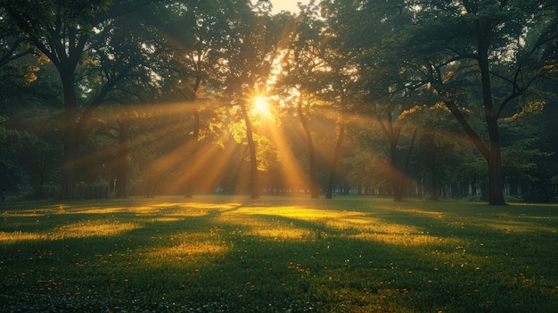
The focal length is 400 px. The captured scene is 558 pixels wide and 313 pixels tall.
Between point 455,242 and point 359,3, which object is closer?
point 455,242

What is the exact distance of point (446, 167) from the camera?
171 ft

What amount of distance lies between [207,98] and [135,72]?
59.0 ft

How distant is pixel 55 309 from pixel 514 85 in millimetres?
34221

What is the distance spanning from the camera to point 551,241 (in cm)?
1197

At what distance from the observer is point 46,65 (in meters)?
53.8

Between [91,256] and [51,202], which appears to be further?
[51,202]

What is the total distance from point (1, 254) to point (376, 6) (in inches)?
1234

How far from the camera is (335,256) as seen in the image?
9.59 meters

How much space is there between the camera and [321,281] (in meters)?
7.27

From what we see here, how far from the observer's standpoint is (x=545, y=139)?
53281 mm

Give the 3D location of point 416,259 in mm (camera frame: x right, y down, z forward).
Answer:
(3100, 2328, 9109)

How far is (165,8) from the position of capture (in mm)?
37781

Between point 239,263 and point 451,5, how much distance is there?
101 feet

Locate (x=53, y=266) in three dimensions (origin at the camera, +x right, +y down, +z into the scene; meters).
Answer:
(-4.80, 2.34, 8.62)

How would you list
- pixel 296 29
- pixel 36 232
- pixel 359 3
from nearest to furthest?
pixel 36 232, pixel 359 3, pixel 296 29

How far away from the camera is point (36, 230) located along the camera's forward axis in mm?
14633

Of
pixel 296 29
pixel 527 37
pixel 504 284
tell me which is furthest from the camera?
pixel 527 37

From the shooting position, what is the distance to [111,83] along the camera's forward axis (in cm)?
3925

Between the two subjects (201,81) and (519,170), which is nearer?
(519,170)

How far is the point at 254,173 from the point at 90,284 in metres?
45.7

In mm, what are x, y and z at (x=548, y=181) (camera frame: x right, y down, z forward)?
(31922, 2955, 47906)

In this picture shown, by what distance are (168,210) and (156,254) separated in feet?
56.1
